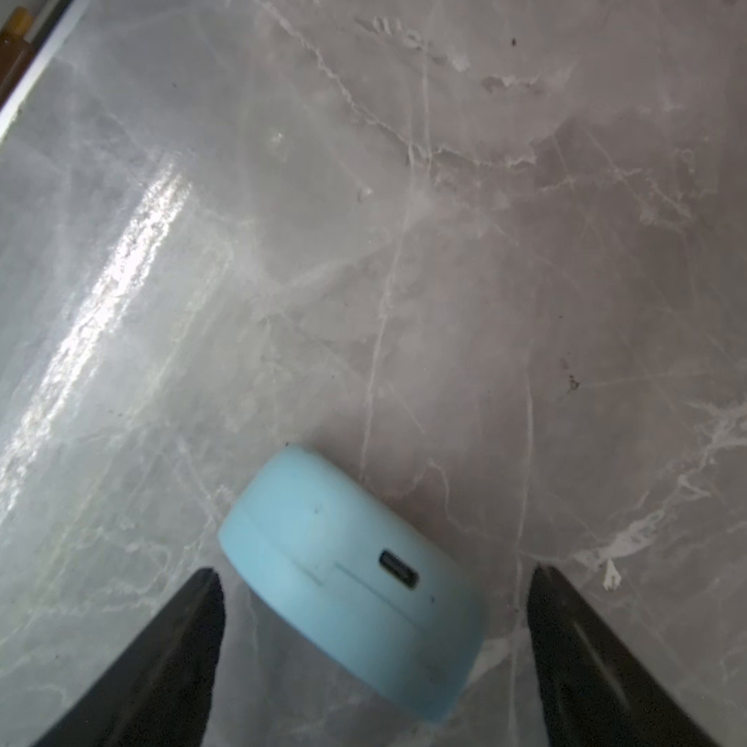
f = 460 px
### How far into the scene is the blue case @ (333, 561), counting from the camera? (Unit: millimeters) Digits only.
83

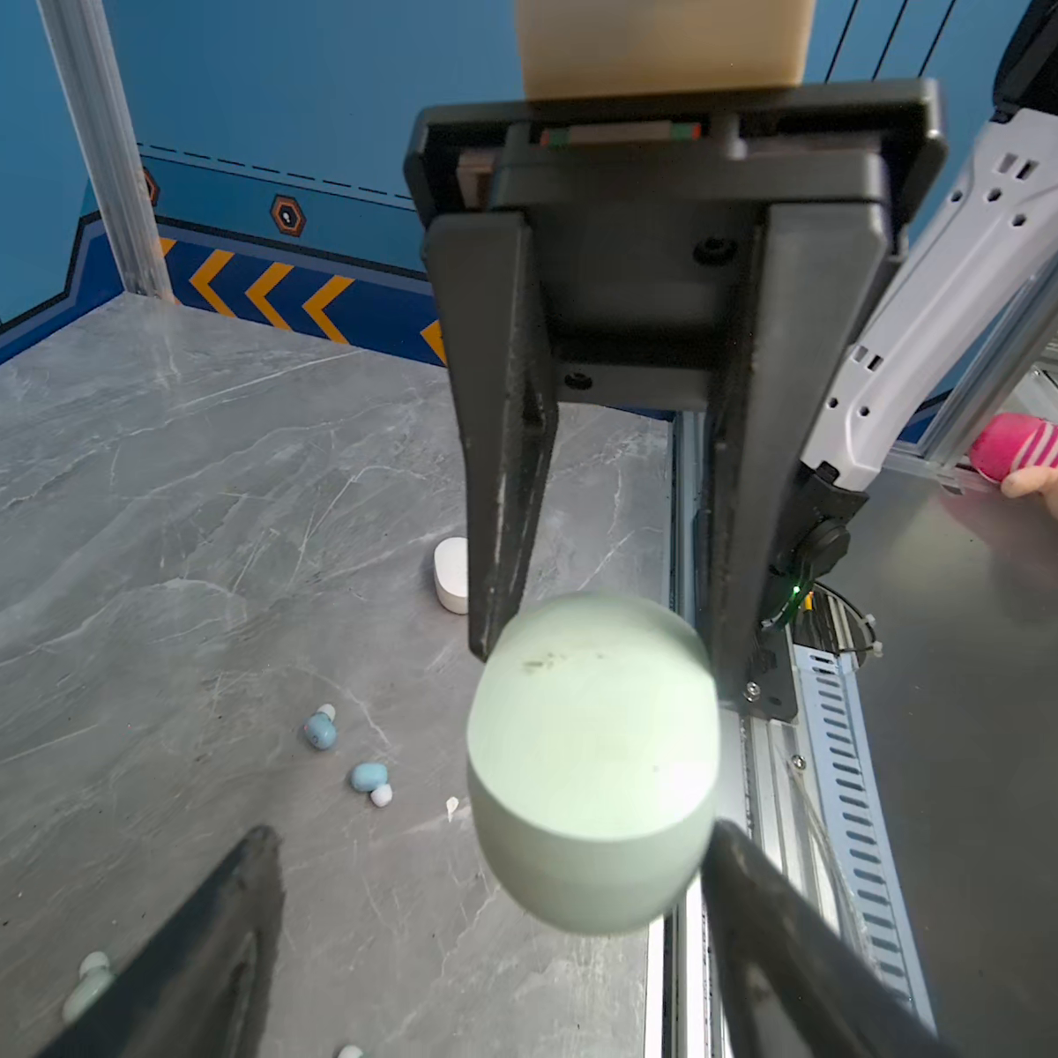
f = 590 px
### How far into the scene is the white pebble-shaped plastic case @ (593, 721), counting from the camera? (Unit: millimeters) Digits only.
91

